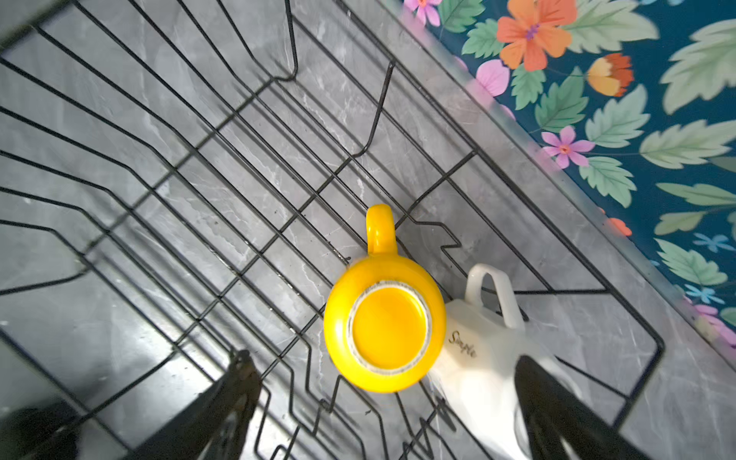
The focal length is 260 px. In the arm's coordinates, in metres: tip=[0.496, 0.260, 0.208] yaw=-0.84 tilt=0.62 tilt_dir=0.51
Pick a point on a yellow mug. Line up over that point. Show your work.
Yellow mug: pixel (384, 322)
Going straight down, the gripper lands at: (367, 328)
Gap right in the picture ≈ 0.010 m
Gap up in the picture ≈ 0.002 m
Picture right, in the arm's axes = (cos(yaw), sin(yaw)) = (cos(-0.84), sin(-0.84)) = (0.667, -0.745)
Picture up, in the arm's axes = (-sin(yaw), cos(yaw)) = (0.745, 0.667)
Move = gap right · picture right + gap up · picture up = 0.010 · (0.667, -0.745) + 0.002 · (0.745, 0.667) = (0.008, -0.006) m
New position = tip + move = (0.496, 0.260) + (0.008, -0.006) = (0.504, 0.254) m
Distance to move = √(0.008² + (-0.006)²) = 0.010 m
Lined up already (within 0.02 m)? 0.010 < 0.02, so yes
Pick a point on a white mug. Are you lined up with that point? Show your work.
White mug: pixel (486, 358)
Going straight down, the gripper lands at: (367, 328)
Gap right in the picture ≈ 0.076 m
Gap up in the picture ≈ -0.023 m
Picture right, in the arm's axes = (cos(yaw), sin(yaw)) = (cos(-0.84), sin(-0.84)) = (0.667, -0.745)
Picture up, in the arm's axes = (-sin(yaw), cos(yaw)) = (0.745, 0.667)
Move = gap right · picture right + gap up · picture up = 0.076 · (0.667, -0.745) + (-0.023) · (0.745, 0.667) = (0.034, -0.072) m
New position = tip + move = (0.496, 0.260) + (0.034, -0.072) = (0.530, 0.188) m
Distance to move = √(0.034² + (-0.072)²) = 0.080 m
Lined up (within 0.02 m)? 0.080 ≥ 0.02, so no
